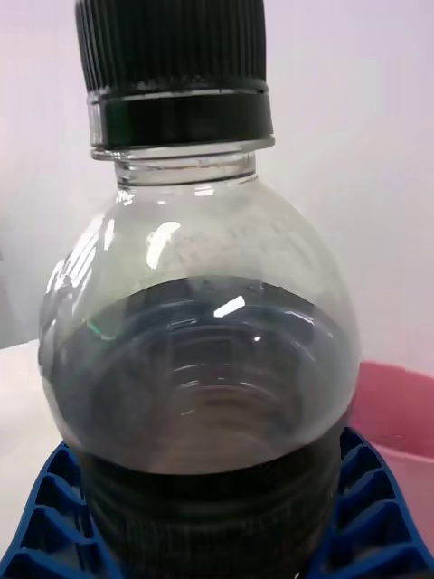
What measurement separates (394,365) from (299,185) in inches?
10.36

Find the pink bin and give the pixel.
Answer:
[394,406]

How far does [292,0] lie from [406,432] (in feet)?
1.78

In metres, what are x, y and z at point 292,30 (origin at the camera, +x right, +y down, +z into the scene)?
(0.102, -0.339, 0.454)

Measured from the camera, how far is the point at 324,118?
17.90 inches

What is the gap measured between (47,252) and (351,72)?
83.9 centimetres

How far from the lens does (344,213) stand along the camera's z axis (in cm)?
46.7

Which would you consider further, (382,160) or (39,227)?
(39,227)

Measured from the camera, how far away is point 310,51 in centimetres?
44.7

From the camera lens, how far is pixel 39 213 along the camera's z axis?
953mm

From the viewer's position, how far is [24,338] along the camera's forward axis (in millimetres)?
1158

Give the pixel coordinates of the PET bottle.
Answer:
(204, 343)

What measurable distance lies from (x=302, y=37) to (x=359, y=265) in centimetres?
30.1

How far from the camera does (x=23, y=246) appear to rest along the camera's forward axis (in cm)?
104.6

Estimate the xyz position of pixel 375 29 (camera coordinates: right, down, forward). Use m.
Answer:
(0.186, -0.302, 0.403)

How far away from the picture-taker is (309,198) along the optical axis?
487 mm

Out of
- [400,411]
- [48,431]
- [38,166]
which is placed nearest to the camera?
[400,411]

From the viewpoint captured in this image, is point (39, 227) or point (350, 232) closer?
point (350, 232)

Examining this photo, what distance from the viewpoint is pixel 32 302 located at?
1.08 m
